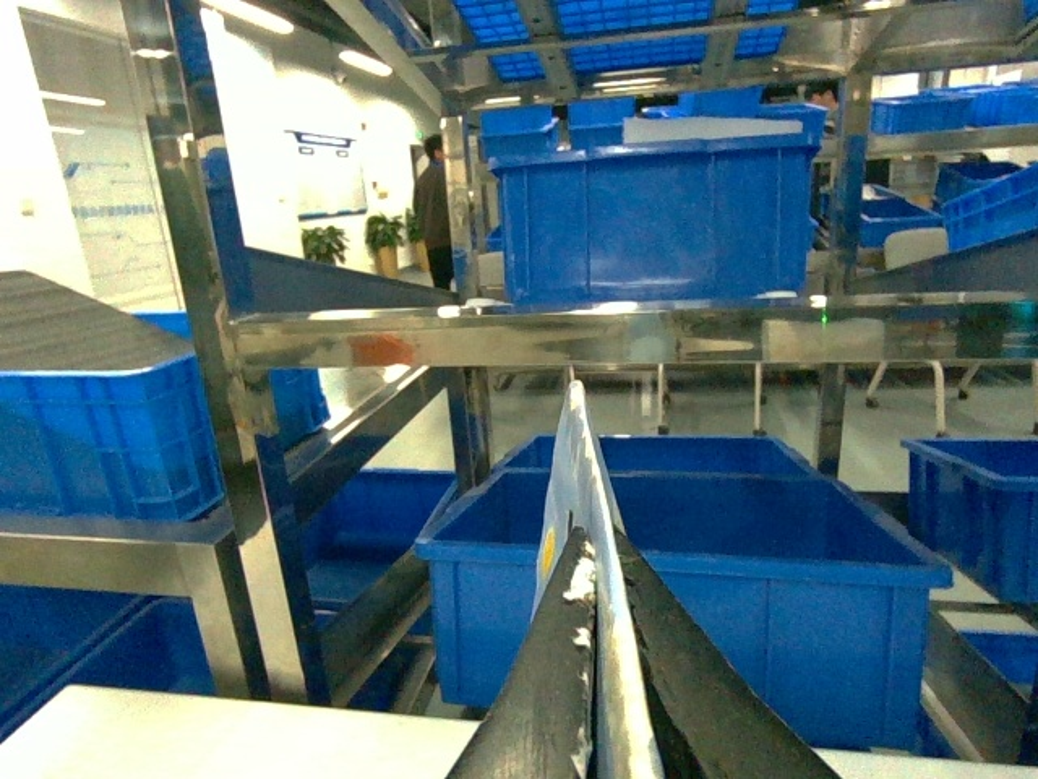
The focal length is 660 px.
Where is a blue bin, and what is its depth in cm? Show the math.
Position in the image: (589, 234)
Edge pixels: (505, 234), (809, 212)
Size in pixels = √((809 - 505)² + (234 - 212)²) = 305 px
True size ≈ 32.9 cm
Distance from the camera = focal length · true size / size in pixels = 660 · 32.9 / 305 = 71.2 cm
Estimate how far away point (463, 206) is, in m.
1.136
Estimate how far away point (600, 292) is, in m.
0.747
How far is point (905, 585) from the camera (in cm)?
53.8
